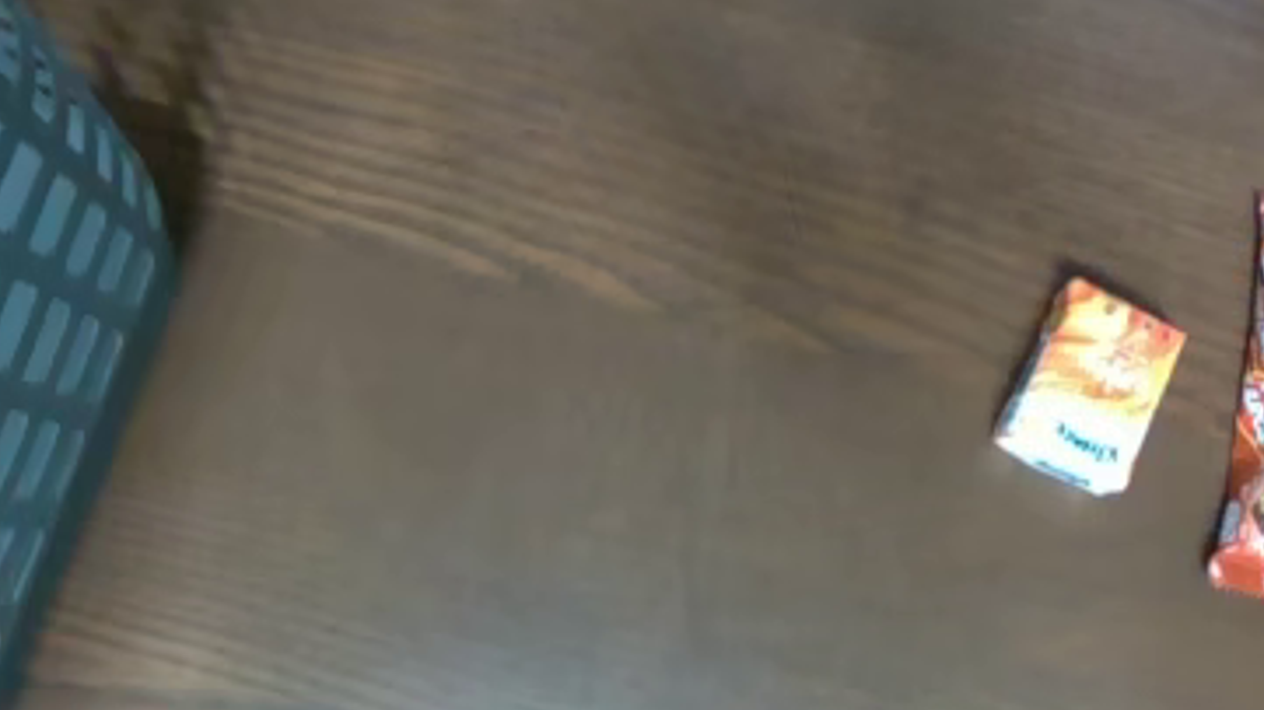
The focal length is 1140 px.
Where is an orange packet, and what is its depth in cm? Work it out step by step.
Location: (1090, 389)
Opposite edges: (1053, 472), (1129, 307)
Size in pixels = sqrt((1129 - 1053)^2 + (472 - 307)^2) = 182 px
True size ≈ 7.5 cm
Depth = focal length * true size / size in pixels = 1140 * 7.5 / 182 = 47.0 cm
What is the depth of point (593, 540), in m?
0.46
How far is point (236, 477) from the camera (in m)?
0.45
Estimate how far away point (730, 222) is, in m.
0.48
